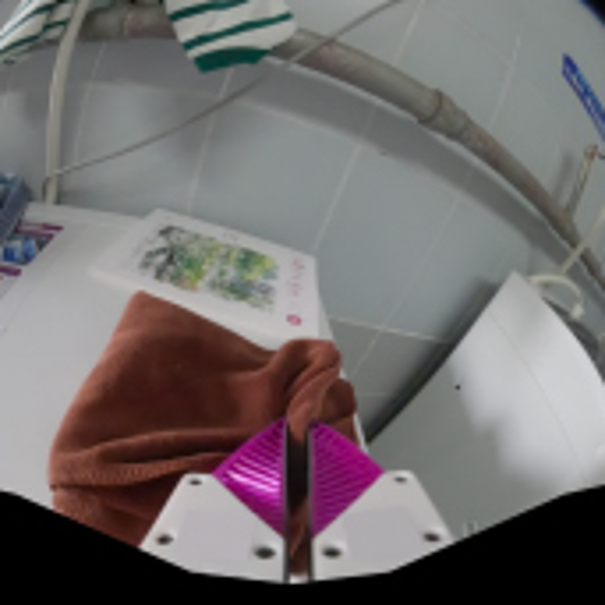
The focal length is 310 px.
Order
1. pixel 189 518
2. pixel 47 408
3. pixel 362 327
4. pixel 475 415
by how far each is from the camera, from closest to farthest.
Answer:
pixel 189 518, pixel 47 408, pixel 475 415, pixel 362 327

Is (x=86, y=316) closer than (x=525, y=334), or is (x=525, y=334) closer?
(x=86, y=316)

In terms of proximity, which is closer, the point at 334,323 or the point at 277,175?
the point at 277,175

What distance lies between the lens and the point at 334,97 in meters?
0.342

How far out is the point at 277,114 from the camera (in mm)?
348

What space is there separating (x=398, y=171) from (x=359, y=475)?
1.403 feet

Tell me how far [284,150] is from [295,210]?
0.297 feet

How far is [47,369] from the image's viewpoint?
0.163 m

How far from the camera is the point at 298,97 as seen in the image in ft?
1.103

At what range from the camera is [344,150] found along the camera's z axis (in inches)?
15.31

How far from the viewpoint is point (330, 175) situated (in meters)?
0.409

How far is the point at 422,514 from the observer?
0.225 ft

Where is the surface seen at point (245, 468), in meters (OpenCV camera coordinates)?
(-0.020, 0.061, 0.101)

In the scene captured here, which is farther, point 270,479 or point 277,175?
point 277,175

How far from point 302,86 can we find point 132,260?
11.68 inches

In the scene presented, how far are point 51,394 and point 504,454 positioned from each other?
1.877 ft

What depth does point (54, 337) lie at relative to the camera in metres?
0.186

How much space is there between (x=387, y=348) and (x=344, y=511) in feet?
1.950

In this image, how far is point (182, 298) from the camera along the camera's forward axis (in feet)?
0.892

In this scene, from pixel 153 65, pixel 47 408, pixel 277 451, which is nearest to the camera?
pixel 277 451

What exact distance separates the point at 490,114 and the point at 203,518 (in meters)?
0.579

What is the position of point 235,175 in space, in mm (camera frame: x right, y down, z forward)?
(-90, -173, 389)

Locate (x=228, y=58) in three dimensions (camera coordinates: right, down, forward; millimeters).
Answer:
(-57, -195, 183)
